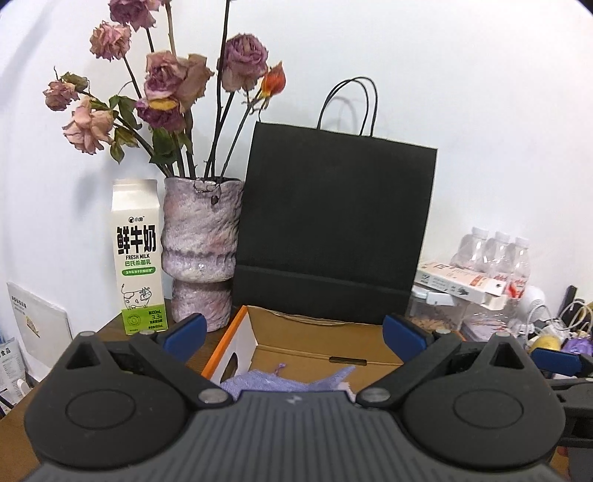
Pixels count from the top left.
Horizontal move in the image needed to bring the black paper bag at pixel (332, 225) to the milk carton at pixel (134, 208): left.
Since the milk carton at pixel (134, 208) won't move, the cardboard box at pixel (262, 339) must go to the left in the image to meet it.
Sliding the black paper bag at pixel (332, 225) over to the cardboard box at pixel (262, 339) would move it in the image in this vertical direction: down.
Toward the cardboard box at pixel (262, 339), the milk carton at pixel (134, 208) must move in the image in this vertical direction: down.
